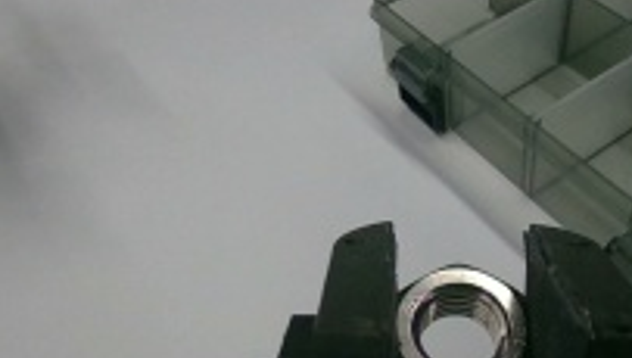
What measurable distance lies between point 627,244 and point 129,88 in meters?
0.240

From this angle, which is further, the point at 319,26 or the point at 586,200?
the point at 319,26

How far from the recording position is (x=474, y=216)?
251 mm

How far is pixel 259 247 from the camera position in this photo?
10.28 inches

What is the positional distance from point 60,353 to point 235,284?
65mm

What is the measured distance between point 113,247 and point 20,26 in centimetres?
17.6

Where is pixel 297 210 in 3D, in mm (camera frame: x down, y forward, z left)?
(13, 270, 6)

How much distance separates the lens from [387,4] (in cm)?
28.7

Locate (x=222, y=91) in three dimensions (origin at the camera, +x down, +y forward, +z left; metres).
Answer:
(-0.040, 0.326, 0.042)

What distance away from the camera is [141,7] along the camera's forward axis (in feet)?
1.256

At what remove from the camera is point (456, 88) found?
9.93 inches

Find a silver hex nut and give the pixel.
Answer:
(462, 328)

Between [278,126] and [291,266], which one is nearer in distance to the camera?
[291,266]

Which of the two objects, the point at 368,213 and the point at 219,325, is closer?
the point at 219,325

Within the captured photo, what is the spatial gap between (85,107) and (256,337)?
0.159 meters

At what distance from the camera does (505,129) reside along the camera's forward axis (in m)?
0.236

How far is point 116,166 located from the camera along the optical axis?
30.5 centimetres

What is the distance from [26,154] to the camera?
32.1 cm
